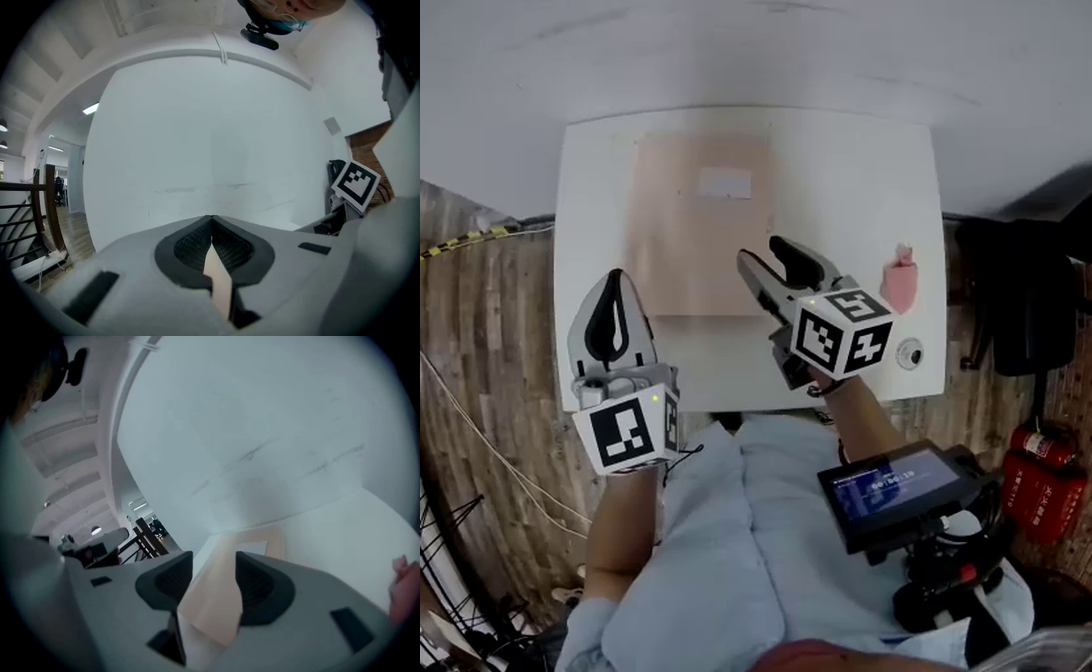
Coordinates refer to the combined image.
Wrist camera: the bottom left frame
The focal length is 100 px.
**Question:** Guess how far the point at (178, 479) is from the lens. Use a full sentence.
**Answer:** The camera sees the point at (178, 479) at a depth of 55.5 cm.

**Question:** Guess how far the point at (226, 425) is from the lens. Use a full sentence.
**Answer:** The camera sees the point at (226, 425) at a depth of 31.1 cm.

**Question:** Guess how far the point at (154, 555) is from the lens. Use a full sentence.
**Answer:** The camera sees the point at (154, 555) at a depth of 284.0 cm.

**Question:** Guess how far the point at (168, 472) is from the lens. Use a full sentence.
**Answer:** The camera sees the point at (168, 472) at a depth of 56.9 cm.

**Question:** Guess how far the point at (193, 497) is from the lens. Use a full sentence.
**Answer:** The camera sees the point at (193, 497) at a depth of 55.5 cm.

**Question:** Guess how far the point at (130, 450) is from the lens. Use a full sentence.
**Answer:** The camera sees the point at (130, 450) at a depth of 71.6 cm.

